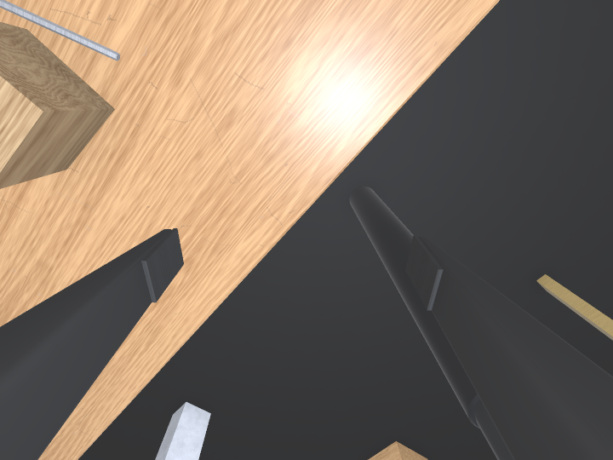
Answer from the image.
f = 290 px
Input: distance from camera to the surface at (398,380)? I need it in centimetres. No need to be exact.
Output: 135
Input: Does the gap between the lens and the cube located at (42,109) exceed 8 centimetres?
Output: yes
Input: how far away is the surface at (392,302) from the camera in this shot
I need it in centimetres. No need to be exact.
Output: 117
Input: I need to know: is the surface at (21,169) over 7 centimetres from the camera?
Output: yes
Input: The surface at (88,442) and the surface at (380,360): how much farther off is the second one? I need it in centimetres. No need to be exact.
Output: 96
